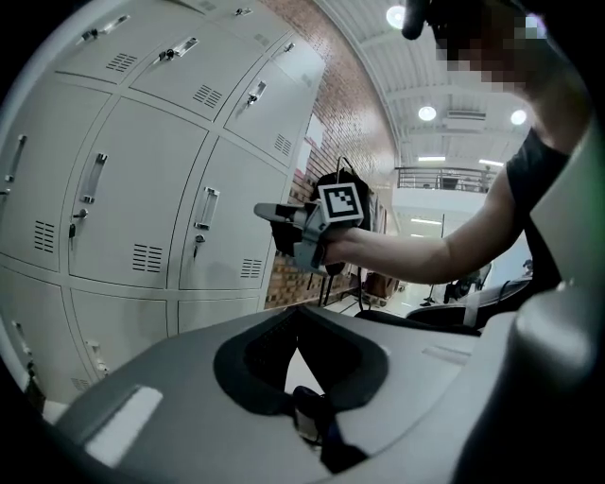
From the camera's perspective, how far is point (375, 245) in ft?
0.730

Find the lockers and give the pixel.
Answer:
[122, 189]

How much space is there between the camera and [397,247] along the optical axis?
218 millimetres

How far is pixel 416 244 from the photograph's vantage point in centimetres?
21.5

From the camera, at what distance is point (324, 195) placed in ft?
0.691

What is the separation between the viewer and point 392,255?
217mm

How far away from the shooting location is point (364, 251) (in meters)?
0.225

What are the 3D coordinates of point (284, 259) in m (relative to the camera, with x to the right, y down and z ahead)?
(-0.172, 0.165, 1.238)

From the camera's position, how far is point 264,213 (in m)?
0.246

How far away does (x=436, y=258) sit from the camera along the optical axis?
194mm
